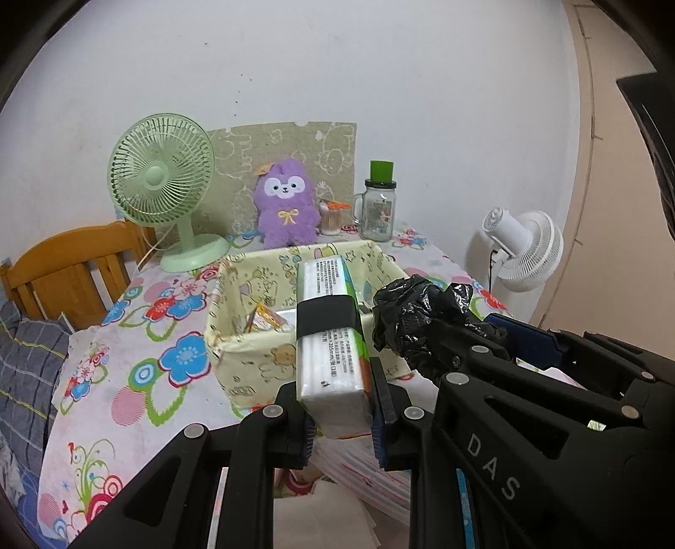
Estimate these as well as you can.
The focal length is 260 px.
<question>Distance from point (357,95) to point (204,243) in cm? Reply in plain English.</question>
<answer>Estimated: 52.1 cm.</answer>
<question>Which is farther out, point (251,198) or point (554,281)? Reply in plain English.</question>
<answer>Point (554,281) is further.</answer>
<question>Q: distance between point (352,427) and point (251,198) in cm? Reply in plain English.</question>
<answer>I get 63.3 cm.</answer>
<question>Along the viewing direction, how far away is point (304,502) in cm? Reply in plain English.</question>
<answer>I'd estimate 13.8 cm.</answer>
<question>What's the straight distance from point (304,502) over to point (554,281) in cm? Reply in plain English.</question>
<answer>Somewhere around 137.8 cm.</answer>
